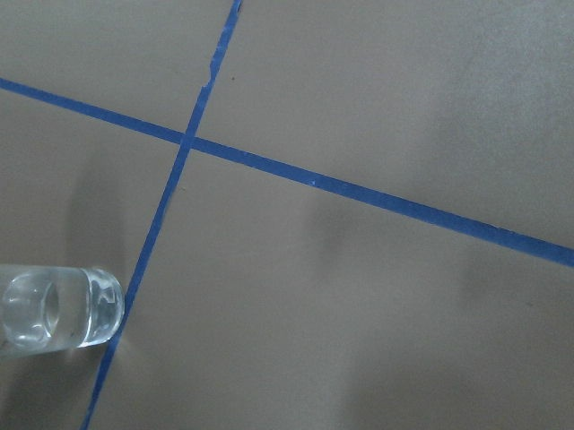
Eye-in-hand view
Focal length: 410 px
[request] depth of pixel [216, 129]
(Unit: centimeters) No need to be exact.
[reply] 32 cm
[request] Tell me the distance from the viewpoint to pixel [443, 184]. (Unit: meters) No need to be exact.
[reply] 0.26 m
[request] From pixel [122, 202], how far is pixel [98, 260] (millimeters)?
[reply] 53 mm
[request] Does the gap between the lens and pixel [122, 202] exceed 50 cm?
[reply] No
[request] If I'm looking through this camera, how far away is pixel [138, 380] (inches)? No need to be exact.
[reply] 13 in
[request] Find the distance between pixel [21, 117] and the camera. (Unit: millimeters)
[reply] 401 mm
